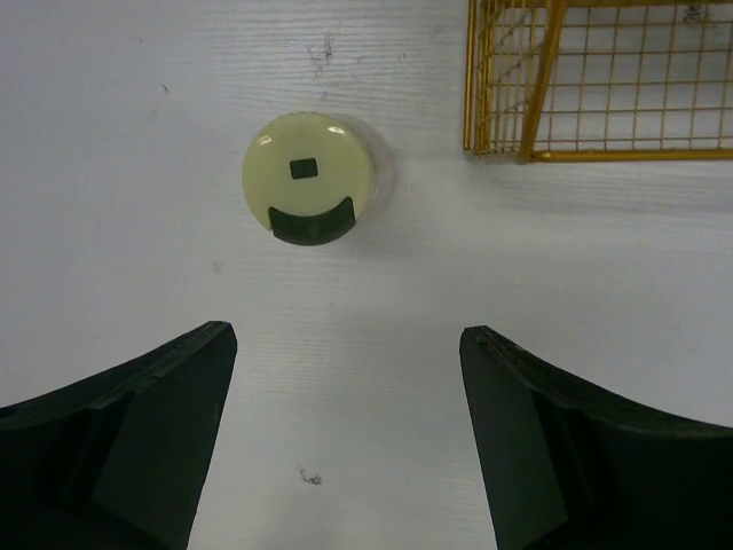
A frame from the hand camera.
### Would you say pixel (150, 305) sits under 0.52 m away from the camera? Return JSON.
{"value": true}

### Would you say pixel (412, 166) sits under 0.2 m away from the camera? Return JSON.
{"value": false}

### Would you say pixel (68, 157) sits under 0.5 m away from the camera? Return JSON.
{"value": true}

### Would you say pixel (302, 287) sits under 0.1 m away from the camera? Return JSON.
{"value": false}

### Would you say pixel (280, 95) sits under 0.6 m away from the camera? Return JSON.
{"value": true}

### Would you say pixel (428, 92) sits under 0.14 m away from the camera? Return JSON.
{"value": false}

